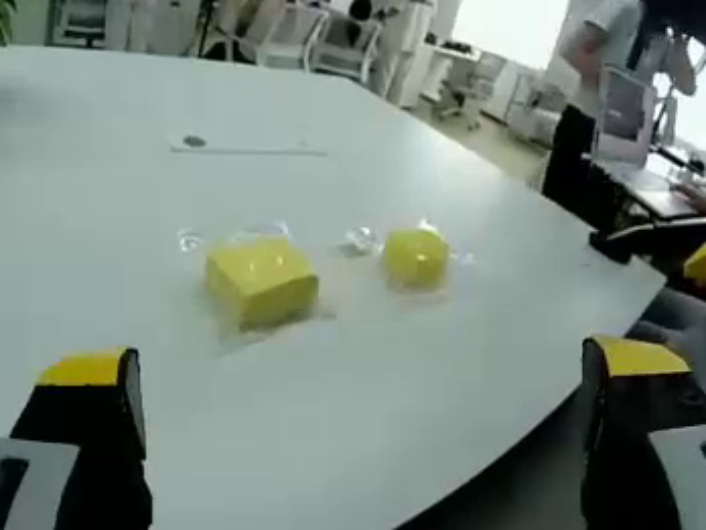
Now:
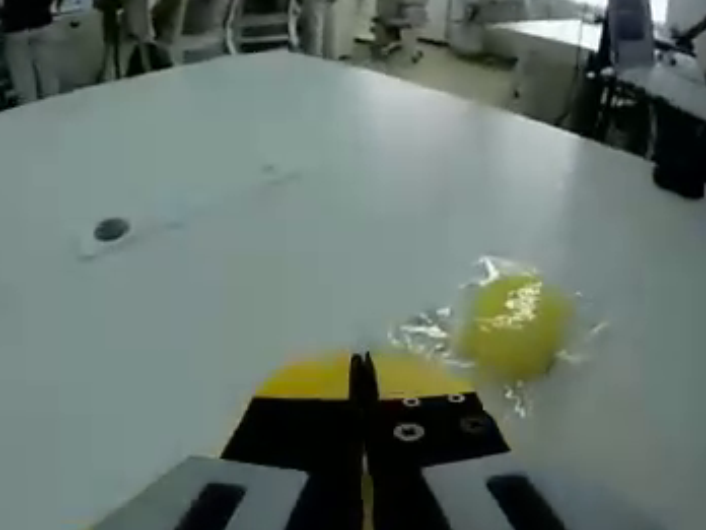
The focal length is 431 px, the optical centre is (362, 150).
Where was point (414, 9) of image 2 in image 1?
[483, 82]
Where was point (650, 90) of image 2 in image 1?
[616, 177]
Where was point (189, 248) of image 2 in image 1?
[241, 165]
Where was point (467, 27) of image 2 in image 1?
[527, 111]
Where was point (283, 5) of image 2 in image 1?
[362, 44]
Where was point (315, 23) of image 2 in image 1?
[387, 69]
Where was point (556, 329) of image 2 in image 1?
[434, 257]
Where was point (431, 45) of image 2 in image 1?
[490, 120]
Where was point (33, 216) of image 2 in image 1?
[140, 119]
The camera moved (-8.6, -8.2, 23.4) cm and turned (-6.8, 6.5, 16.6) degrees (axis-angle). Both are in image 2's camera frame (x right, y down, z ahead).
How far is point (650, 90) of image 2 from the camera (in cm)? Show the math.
In image 1: (616, 177)
Lens distortion: too large to triangulate
Depth ≈ 66.5 cm
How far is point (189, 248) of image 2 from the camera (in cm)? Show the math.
In image 1: (241, 165)
Lens distortion: too large to triangulate
Depth ≈ 38.0 cm
